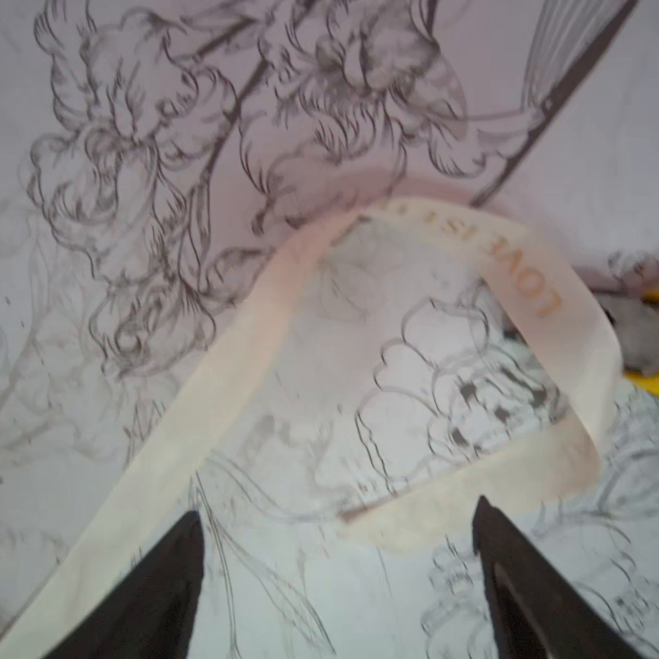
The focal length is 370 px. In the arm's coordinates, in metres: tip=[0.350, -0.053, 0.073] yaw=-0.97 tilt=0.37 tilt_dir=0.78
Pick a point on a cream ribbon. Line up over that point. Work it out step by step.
Cream ribbon: at (545, 465)
Going straight down, the gripper lands at: (346, 430)
Offset right in the image ≈ 0.084 m
Offset up in the image ≈ -0.013 m
Image right, in the arm's axes = (cos(yaw), sin(yaw)) = (cos(-0.97), sin(-0.97)) = (0.565, -0.825)
Image up, in the arm's axes = (-sin(yaw), cos(yaw)) = (0.825, 0.565)
Move = offset right × image right + offset up × image up = 0.084 × (0.565, -0.825) + (-0.013) × (0.825, 0.565) = (0.037, -0.077) m
New position = tip + move = (0.350, -0.053) + (0.037, -0.077) = (0.387, -0.130) m
Distance to move = √(0.037² + (-0.077)²) = 0.085 m
Already lined up (within 0.02 m)? 0.085 ≥ 0.02, so no
